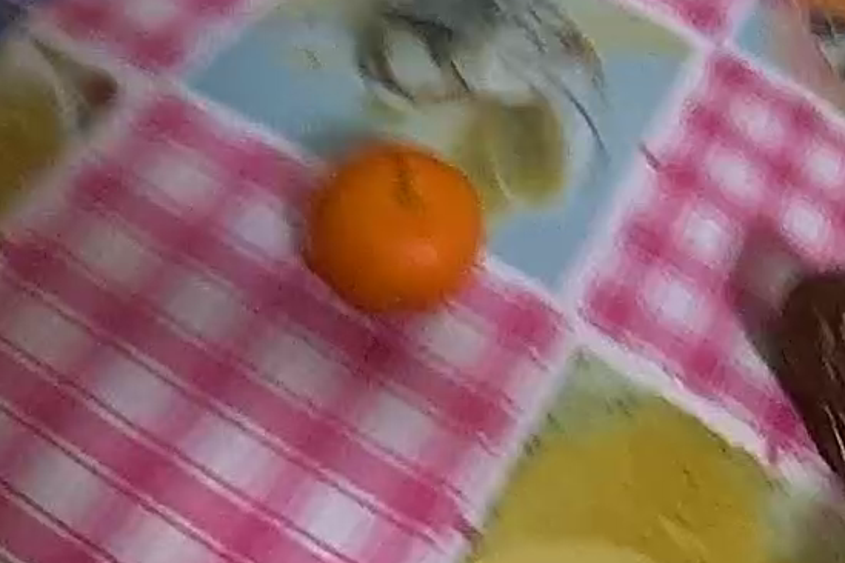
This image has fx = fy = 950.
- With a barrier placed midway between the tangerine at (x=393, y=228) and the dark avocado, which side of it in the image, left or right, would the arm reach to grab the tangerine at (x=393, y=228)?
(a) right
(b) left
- (b)
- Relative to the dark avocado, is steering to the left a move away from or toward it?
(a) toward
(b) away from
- (b)
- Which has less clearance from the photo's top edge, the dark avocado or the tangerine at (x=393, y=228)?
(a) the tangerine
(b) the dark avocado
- (a)
